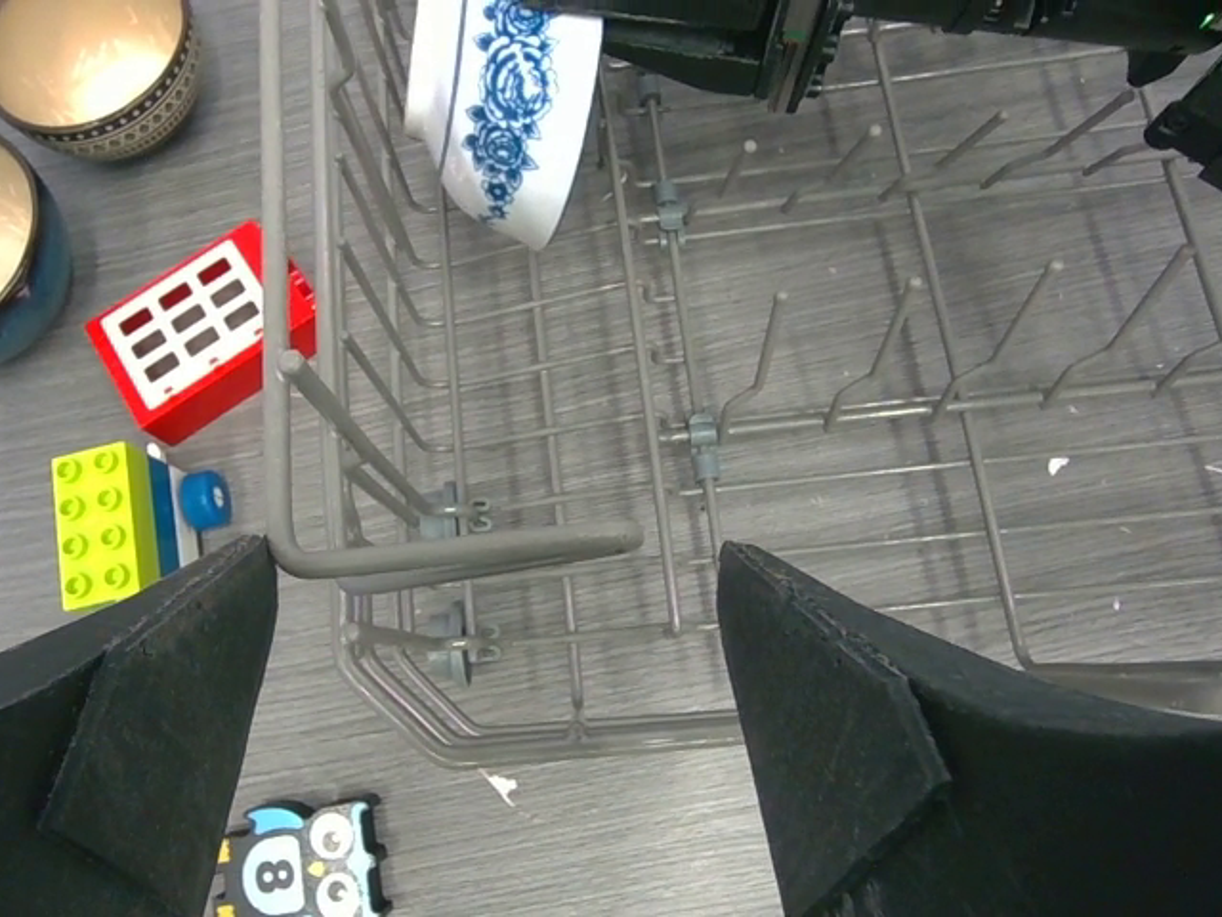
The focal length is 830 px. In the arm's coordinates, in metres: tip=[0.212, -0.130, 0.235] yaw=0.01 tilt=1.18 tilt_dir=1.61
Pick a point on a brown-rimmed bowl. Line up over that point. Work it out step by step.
Brown-rimmed bowl: pixel (81, 58)
Going straight down, the gripper lands at: (537, 660)
Error right in the image ≈ -0.233 m
Error up in the image ≈ 0.302 m
Image right, in the arm's axes = (cos(yaw), sin(yaw)) = (cos(0.01), sin(0.01)) = (1.000, 0.010)
Image up, in the arm's axes = (-sin(yaw), cos(yaw)) = (-0.010, 1.000)
Move = error right × image right + error up × image up = -0.233 × (1.000, 0.010) + 0.302 × (-0.010, 1.000) = (-0.236, 0.300) m
Goal = tip + move = (0.212, -0.130) + (-0.236, 0.300) = (-0.024, 0.170) m
Length of the move = √((-0.236)² + 0.300²) = 0.382 m
Lined up to begin with (within 0.02 m)? 0.382 ≥ 0.02, so no
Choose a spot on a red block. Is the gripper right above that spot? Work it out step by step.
Red block: pixel (205, 331)
Going straight down, the gripper lands at: (537, 660)
Error right in the image ≈ -0.153 m
Error up in the image ≈ 0.147 m
Image right, in the arm's axes = (cos(yaw), sin(yaw)) = (cos(0.01), sin(0.01)) = (1.000, 0.010)
Image up, in the arm's axes = (-sin(yaw), cos(yaw)) = (-0.010, 1.000)
Move = error right × image right + error up × image up = -0.153 × (1.000, 0.010) + 0.147 × (-0.010, 1.000) = (-0.154, 0.145) m
Goal = tip + move = (0.212, -0.130) + (-0.154, 0.145) = (0.058, 0.015) m
Length of the move = √((-0.154)² + 0.145²) = 0.212 m
Lined up (within 0.02 m)? 0.212 ≥ 0.02, so no
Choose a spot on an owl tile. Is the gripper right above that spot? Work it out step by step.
Owl tile: pixel (294, 870)
Going straight down, the gripper lands at: (537, 660)
Error right in the image ≈ -0.099 m
Error up in the image ≈ -0.084 m
Image right, in the arm's axes = (cos(yaw), sin(yaw)) = (cos(0.01), sin(0.01)) = (1.000, 0.010)
Image up, in the arm's axes = (-sin(yaw), cos(yaw)) = (-0.010, 1.000)
Move = error right × image right + error up × image up = -0.099 × (1.000, 0.010) + (-0.084) × (-0.010, 1.000) = (-0.098, -0.085) m
Goal = tip + move = (0.212, -0.130) + (-0.098, -0.085) = (0.114, -0.215) m
Length of the move = √((-0.098)² + (-0.085)²) = 0.130 m
Lined up (within 0.02 m)? 0.130 ≥ 0.02, so no
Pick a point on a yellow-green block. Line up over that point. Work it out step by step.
Yellow-green block: pixel (105, 522)
Going straight down, the gripper lands at: (537, 660)
Error right in the image ≈ -0.170 m
Error up in the image ≈ 0.049 m
Image right, in the arm's axes = (cos(yaw), sin(yaw)) = (cos(0.01), sin(0.01)) = (1.000, 0.010)
Image up, in the arm's axes = (-sin(yaw), cos(yaw)) = (-0.010, 1.000)
Move = error right × image right + error up × image up = -0.170 × (1.000, 0.010) + 0.049 × (-0.010, 1.000) = (-0.170, 0.047) m
Goal = tip + move = (0.212, -0.130) + (-0.170, 0.047) = (0.042, -0.083) m
Length of the move = √((-0.170)² + 0.047²) = 0.176 m
Lined up to begin with (within 0.02 m)? 0.176 ≥ 0.02, so no
